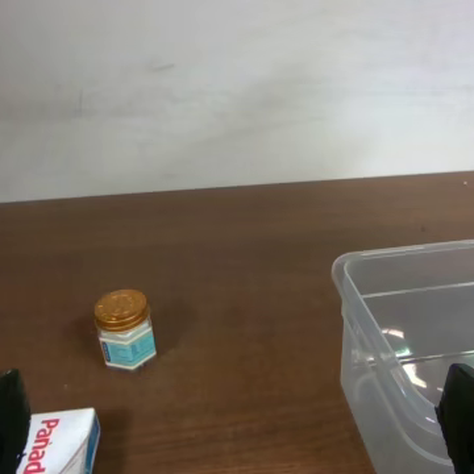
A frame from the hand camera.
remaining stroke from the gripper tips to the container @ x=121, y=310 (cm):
18
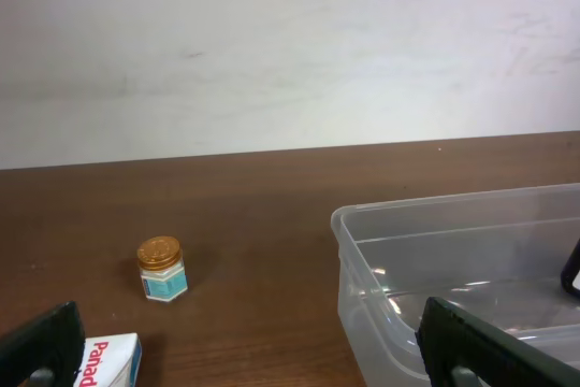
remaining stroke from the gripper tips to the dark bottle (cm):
16
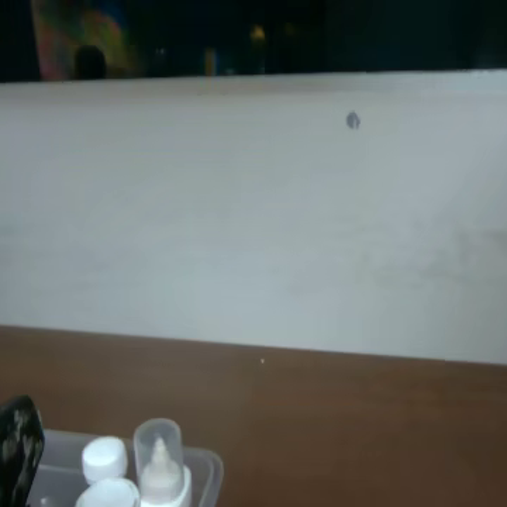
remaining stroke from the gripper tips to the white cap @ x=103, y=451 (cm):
16
